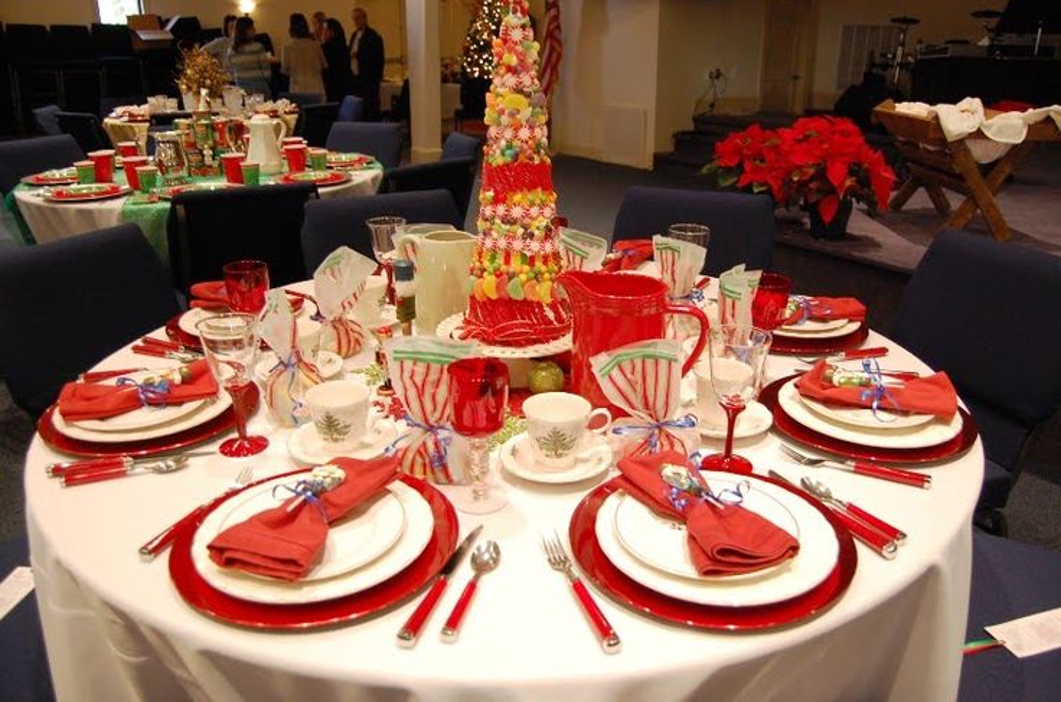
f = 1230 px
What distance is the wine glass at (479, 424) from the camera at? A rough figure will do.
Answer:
1.6 meters
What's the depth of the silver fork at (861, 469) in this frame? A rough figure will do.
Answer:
1.7 meters
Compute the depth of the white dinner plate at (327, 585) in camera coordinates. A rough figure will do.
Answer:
1.4 meters
